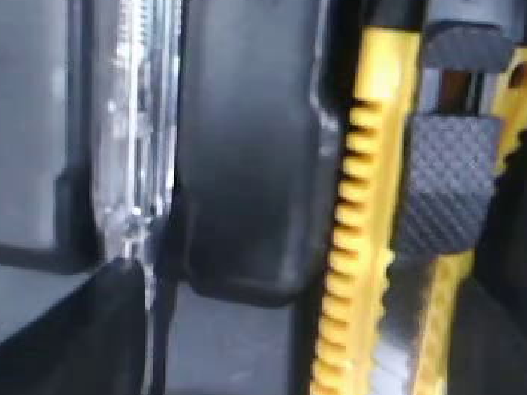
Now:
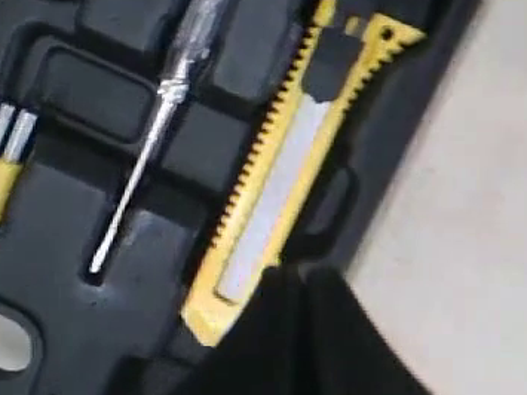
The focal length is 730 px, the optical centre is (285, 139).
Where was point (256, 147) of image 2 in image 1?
[316, 344]
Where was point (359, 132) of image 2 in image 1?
[519, 293]
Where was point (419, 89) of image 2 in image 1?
out of view
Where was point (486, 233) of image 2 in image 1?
out of view
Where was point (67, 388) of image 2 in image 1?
out of view
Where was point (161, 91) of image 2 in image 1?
hidden
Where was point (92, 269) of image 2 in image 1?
out of view
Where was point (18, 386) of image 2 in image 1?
out of view
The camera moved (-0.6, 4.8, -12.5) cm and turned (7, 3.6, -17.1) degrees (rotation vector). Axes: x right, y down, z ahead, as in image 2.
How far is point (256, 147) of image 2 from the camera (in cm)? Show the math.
Match in image 1: (316, 344)
Lens distortion: small
Corrected for the turn = (316, 344) rotated by (-7, -3.6, 17.1) degrees = (193, 436)
Parallax in y = 436 - 147 = 289 px
Pixels from centre = 436 - 139 = 297 px
Depth = (focal length * move down - pixels from centre * move ahead) / parallax = (730 * 4.8 - 297 * (-12.5)) / 289 = (3504 - (-3712.5)) / 289 = 7216.5 / 289 = 25.0 cm
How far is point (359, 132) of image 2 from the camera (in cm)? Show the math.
Match in image 1: (519, 293)
Lens distortion: small
Corrected for the turn = (519, 293) rotated by (-7, -3.6, 17.1) degrees = (408, 442)
Parallax in y = 442 - 132 = 310 px
Pixels from centre = 442 - 139 = 303 px
Depth = (focal length * move down - pixels from centre * move ahead) / parallax = (730 * 4.8 - 303 * (-12.5)) / 310 = (3504 - (-3787.5)) / 310 = 7291.5 / 310 = 23.5 cm
